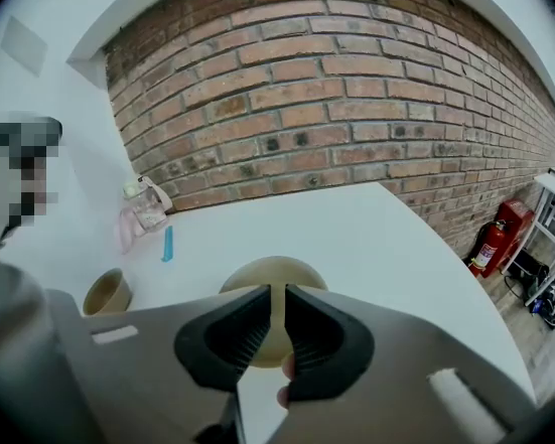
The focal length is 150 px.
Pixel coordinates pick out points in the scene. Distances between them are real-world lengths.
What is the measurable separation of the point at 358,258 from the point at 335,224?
0.306 feet

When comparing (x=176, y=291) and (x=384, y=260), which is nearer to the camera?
(x=384, y=260)

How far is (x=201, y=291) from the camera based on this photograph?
223mm

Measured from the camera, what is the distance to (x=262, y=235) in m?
0.316

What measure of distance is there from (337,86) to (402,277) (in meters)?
0.421

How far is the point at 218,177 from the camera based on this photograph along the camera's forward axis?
16.66 inches

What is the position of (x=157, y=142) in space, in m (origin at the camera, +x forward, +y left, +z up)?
(0.358, 0.370, 0.237)

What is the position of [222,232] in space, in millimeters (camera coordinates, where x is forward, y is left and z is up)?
(349, 131, -25)

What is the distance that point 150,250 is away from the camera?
33.7 cm

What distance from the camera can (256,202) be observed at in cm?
43.8

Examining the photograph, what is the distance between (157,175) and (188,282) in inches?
15.85

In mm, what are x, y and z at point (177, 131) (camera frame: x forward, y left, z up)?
(343, 286, 253)

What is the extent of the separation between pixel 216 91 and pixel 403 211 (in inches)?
20.94

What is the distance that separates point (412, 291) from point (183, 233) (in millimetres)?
490

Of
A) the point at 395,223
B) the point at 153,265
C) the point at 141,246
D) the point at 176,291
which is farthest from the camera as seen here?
the point at 141,246

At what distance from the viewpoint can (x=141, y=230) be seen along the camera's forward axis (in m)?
0.402

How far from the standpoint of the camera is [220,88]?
283 mm

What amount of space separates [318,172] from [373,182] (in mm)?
175

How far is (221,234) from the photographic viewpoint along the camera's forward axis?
343 millimetres

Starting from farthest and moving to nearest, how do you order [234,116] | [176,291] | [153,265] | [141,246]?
1. [141,246]
2. [234,116]
3. [153,265]
4. [176,291]

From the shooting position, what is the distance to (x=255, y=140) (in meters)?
0.360

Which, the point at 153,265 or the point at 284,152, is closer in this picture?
the point at 153,265
